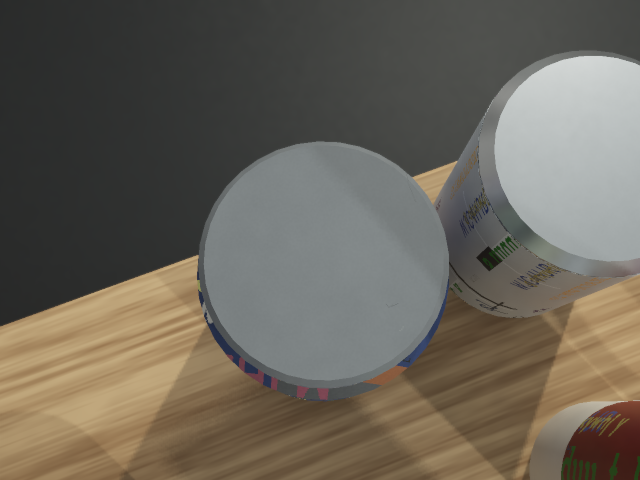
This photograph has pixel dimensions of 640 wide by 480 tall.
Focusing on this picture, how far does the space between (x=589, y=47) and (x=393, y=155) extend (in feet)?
1.13

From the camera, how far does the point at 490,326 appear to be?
315 mm

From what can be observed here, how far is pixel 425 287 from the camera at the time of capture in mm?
211

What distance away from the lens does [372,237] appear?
215mm

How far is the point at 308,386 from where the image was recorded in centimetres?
20.6

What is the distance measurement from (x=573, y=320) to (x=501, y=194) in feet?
0.41

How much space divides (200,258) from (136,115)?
0.88 meters

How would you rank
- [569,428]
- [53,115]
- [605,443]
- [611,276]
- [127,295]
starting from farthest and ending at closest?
[53,115]
[127,295]
[569,428]
[605,443]
[611,276]

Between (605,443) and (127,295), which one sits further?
(127,295)

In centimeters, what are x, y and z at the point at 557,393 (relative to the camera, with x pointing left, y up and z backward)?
(-10.3, -6.6, -30.8)

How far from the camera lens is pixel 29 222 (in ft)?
3.30

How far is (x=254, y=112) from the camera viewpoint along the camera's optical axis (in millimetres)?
1046

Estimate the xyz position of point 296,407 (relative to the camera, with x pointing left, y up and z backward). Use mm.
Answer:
(10, -72, -307)

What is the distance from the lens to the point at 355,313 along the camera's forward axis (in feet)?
0.69

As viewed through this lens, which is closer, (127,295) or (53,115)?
(127,295)

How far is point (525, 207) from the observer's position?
21.3 cm

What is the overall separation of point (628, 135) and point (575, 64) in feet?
0.09
